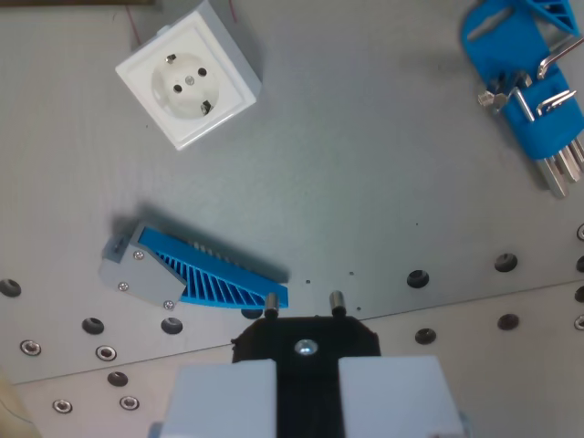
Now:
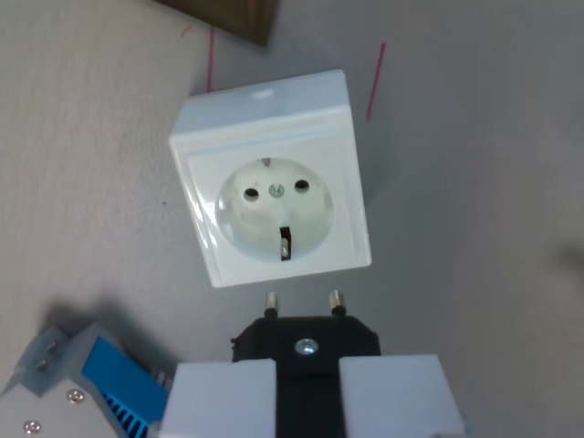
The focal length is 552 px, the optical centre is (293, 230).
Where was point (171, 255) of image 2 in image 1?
[165, 159]
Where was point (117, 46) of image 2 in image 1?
[83, 41]
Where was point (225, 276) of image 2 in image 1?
[179, 139]
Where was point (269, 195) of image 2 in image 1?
[187, 85]
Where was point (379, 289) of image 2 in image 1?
[299, 132]
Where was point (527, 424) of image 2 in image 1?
[450, 193]
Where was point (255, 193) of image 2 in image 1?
[180, 88]
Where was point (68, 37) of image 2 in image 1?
[56, 47]
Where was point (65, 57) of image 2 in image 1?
[59, 59]
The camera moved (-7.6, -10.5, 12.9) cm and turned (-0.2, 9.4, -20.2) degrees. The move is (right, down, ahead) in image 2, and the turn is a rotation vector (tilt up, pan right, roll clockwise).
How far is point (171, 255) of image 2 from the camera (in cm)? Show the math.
In image 1: (165, 159)
Lens distortion: small
Without the rotation = (165, 159) rotated by (0.2, -9.4, 20.2) degrees = (102, 95)
Parallax in y = 95 - 255 = -160 px
Pixels from centre = 95 - 230 = -135 px
Depth = (focal length · move down - pixels from centre · move ahead) / parallax = (552 · (-10.5) - (-135) · 12.9) / (-160) = (-5796 - (-1741.5)) / (-160) = -4054.5 / (-160) = 25.3 cm
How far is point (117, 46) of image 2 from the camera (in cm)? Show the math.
In image 1: (83, 41)
Lens distortion: small
Without the rotation = (83, 41) rotated by (0.2, -9.4, 20.2) degrees = (60, -56)
Parallax in y = -56 - 46 = -102 px
Pixels from centre = -56 - 230 = -286 px
Depth = (focal length · move down - pixels from centre · move ahead) / parallax = (552 · (-10.5) - (-286) · 12.9) / (-102) = (-5796 - (-3689.4)) / (-102) = -2106.6 / (-102) = 20.7 cm
